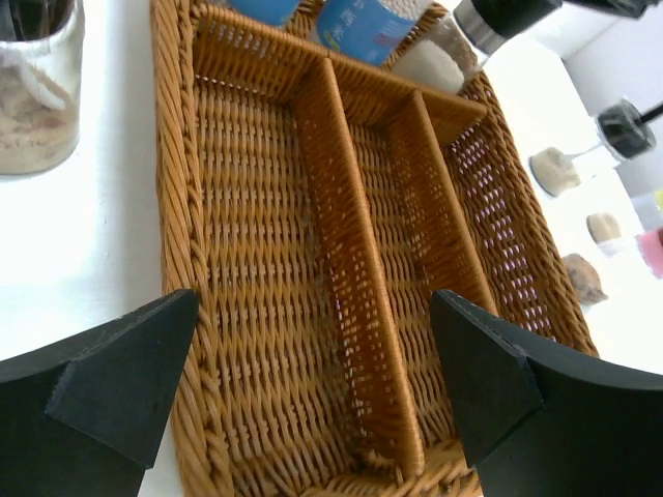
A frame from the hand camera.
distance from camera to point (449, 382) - 12.9 cm
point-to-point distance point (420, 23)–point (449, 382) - 38.2 cm
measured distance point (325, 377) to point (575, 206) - 45.4 cm
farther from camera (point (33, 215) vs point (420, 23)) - point (420, 23)
